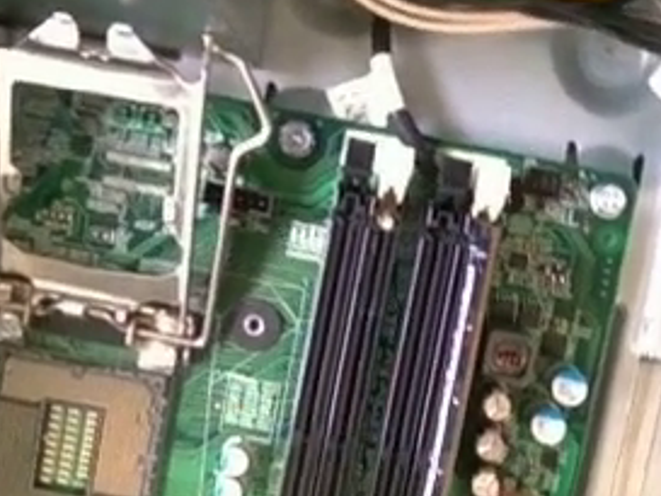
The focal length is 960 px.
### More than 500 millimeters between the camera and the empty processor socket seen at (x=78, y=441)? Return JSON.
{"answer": false}

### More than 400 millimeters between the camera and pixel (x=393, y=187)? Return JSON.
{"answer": false}

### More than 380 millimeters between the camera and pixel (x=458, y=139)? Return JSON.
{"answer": false}

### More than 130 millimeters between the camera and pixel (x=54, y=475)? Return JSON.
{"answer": true}

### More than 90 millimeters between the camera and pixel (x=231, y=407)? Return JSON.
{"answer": true}

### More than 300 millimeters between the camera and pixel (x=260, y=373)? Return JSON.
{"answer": false}

